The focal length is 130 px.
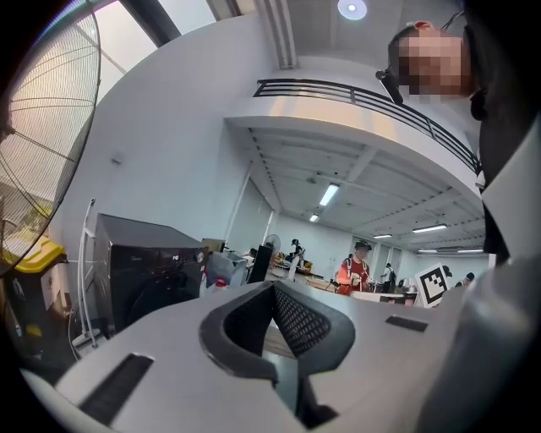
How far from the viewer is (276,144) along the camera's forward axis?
2.185 meters

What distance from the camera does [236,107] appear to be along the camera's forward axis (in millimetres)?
1489

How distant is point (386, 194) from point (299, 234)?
12.909 feet

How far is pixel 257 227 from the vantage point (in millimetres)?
4624

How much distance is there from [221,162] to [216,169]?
0.438 feet

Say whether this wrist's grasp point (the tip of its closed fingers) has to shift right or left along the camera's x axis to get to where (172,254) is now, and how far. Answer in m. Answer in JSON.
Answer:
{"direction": "left", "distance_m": 0.492}

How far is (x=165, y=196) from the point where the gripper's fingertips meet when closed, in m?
1.456

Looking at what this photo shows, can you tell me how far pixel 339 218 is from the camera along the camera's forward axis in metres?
5.066

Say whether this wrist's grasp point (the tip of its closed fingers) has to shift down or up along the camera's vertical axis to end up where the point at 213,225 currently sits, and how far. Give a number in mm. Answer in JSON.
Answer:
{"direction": "down", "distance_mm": 101}

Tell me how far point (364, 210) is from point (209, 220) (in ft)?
14.113

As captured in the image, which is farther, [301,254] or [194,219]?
[301,254]

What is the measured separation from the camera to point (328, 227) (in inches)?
219.80

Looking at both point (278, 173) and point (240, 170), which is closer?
point (240, 170)

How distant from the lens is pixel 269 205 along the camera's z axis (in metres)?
5.378

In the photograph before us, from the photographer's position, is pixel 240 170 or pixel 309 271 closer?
pixel 240 170

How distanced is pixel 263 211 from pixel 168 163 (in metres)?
3.868

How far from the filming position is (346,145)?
163.7cm

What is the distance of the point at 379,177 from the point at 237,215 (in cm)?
320.8

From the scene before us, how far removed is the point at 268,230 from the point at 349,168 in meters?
4.387

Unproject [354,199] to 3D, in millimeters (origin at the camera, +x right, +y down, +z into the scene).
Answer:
(2376, -466, 3116)

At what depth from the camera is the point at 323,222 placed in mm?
5673

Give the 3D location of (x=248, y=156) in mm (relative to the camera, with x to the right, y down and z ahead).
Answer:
(-409, -1221, 2465)

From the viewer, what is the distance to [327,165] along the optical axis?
2283 mm

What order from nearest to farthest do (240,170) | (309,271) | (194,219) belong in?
1. (194,219)
2. (240,170)
3. (309,271)

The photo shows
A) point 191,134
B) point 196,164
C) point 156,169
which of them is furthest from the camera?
point 196,164

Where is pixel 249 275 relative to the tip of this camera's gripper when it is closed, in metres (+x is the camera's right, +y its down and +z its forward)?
(-0.487, 1.446, 2.904)

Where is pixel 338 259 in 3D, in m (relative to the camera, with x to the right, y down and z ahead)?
(3.220, 2.002, 5.273)
